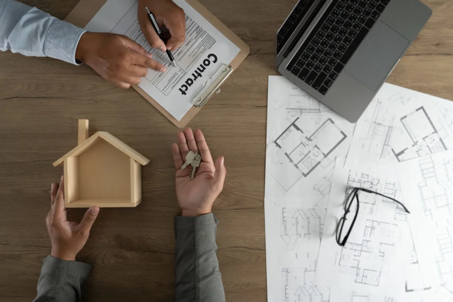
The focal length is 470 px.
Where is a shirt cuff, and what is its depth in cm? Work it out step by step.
Position in the image: (63, 41)
Endpoints: (60, 59), (66, 21)
Size in the image = √((66 − 60)² + (59 − 21)²) = 38 px
Actual size ≈ 7.9 cm
Depth = focal length × actual size ÷ size in the image = 470 × 7.9 ÷ 38 = 97.7 cm
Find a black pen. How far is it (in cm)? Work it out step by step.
Position in the image: (159, 33)
Endpoints: (146, 6), (175, 66)
Size in the image = √((175 − 146)² + (66 − 6)²) = 67 px
Actual size ≈ 13.8 cm
Depth = focal length × actual size ÷ size in the image = 470 × 13.8 ÷ 67 = 96.8 cm
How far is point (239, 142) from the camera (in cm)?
100.6
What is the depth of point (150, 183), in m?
1.009
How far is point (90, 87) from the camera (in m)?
1.012
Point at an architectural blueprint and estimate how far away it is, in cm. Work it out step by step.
Position in the image: (368, 234)
Endpoints: (359, 300), (366, 165)
Size in the image = √((366 − 359)² + (300 − 165)²) = 135 px
Actual size ≈ 28.7 cm
Depth = focal length × actual size ÷ size in the image = 470 × 28.7 ÷ 135 = 99.9 cm
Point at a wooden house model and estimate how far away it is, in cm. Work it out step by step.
Position in the image: (101, 171)
Endpoints: (67, 153), (140, 192)
Size in the image = √((140 − 67)² + (192 − 153)²) = 83 px
Actual size ≈ 17.3 cm
Depth = focal length × actual size ÷ size in the image = 470 × 17.3 ÷ 83 = 98.0 cm
